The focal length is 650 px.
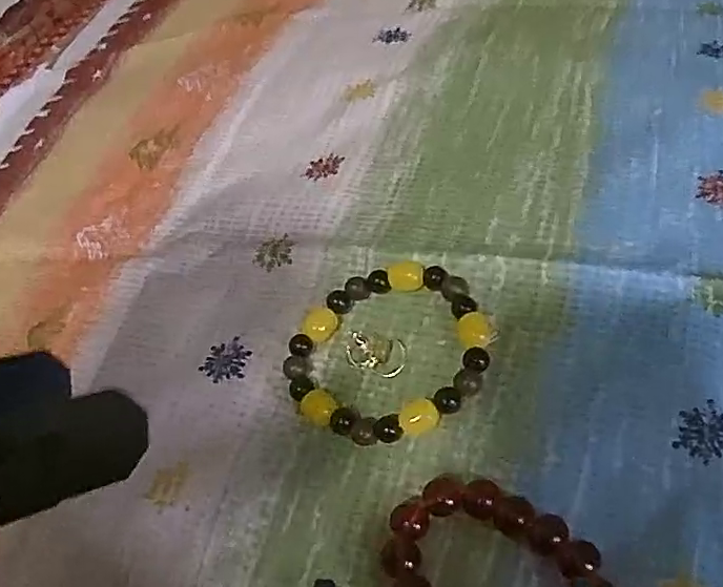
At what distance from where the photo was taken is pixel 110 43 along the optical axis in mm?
562

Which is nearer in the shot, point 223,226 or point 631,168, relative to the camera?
point 631,168

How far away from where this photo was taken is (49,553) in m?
0.236

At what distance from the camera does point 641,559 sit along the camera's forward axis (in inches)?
6.72

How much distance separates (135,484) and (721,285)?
24.4 cm

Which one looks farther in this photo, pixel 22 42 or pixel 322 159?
pixel 22 42

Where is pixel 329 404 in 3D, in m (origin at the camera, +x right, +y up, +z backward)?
(-0.012, -0.041, -0.239)

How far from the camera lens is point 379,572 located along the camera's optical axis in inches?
7.78

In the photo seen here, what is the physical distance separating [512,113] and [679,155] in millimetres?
85

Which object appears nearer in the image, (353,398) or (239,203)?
(353,398)

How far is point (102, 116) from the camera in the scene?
1.514ft

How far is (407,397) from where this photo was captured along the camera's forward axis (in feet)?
0.765

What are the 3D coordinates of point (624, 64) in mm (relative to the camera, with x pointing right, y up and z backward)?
(134, 130, -314)

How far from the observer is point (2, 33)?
733 millimetres

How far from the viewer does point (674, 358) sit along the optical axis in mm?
207

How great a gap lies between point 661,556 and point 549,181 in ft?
0.551

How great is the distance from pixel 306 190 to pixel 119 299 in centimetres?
10.9

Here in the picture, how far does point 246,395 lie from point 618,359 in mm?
144

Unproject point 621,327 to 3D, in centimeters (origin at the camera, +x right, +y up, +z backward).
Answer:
(9.4, -1.0, -22.1)

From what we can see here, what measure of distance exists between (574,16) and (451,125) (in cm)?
12.6

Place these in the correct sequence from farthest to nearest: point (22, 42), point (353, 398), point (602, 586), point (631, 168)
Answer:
point (22, 42)
point (631, 168)
point (353, 398)
point (602, 586)

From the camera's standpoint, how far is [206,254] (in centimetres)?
31.4

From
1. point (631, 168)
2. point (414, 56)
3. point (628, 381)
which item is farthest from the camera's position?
point (414, 56)
